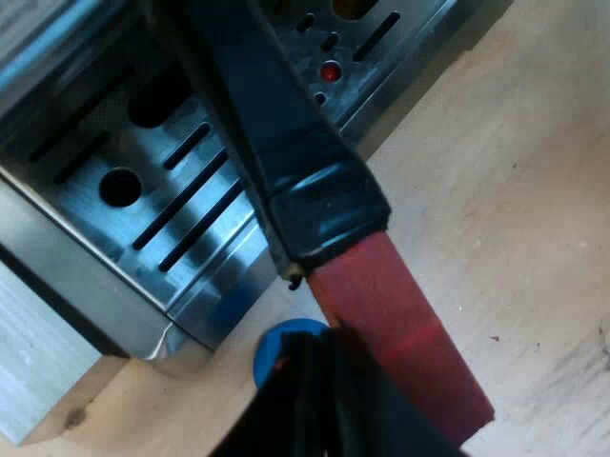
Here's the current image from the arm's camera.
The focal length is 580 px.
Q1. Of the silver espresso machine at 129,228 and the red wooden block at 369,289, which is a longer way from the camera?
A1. The silver espresso machine

